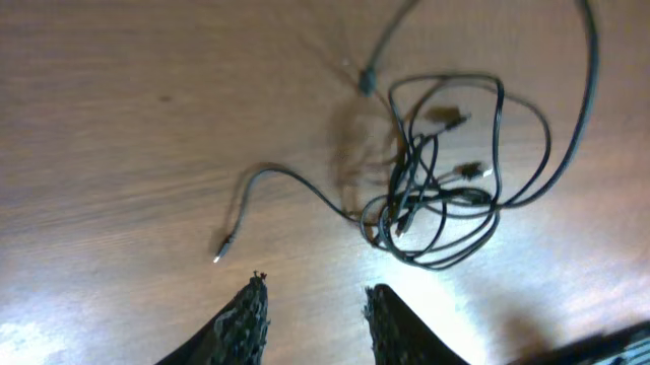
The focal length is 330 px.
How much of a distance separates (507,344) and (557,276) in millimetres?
114

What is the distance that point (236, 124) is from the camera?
27.1 cm

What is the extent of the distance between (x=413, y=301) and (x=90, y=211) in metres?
0.329

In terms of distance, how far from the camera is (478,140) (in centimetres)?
34.7

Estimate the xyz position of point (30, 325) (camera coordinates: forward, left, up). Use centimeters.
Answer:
(26.4, 23.8, -11.5)

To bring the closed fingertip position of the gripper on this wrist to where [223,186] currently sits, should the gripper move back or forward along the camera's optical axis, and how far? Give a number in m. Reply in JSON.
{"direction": "forward", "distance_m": 0.186}

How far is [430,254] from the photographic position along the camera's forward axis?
0.366 metres

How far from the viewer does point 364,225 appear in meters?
0.331

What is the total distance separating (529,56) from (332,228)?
27.1 cm

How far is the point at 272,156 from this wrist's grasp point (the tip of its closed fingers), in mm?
205

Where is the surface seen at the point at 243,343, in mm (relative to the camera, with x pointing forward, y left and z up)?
(69, 17, -34)

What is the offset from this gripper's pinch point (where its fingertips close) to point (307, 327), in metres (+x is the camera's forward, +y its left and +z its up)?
(0.247, 0.019, -0.117)

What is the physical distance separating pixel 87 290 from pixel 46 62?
178 millimetres

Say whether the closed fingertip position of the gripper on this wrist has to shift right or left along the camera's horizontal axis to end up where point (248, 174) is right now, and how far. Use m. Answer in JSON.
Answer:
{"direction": "left", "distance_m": 0.066}

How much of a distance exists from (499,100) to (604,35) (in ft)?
0.497

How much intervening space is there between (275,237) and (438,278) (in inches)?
7.81

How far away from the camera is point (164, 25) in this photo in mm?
240

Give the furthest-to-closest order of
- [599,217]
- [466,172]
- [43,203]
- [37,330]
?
[599,217] > [466,172] > [37,330] > [43,203]

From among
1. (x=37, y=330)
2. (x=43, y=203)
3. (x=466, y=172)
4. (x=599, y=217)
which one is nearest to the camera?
(x=43, y=203)

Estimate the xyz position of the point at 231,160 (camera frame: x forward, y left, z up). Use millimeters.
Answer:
(278, 80, 19)

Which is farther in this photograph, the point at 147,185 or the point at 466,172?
the point at 466,172

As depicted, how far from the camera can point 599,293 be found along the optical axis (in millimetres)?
477

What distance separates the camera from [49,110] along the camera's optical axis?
232 millimetres

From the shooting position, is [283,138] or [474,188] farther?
[474,188]

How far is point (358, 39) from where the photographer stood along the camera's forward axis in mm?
283

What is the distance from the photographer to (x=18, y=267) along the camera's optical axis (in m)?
0.251

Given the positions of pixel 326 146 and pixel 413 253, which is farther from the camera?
pixel 413 253
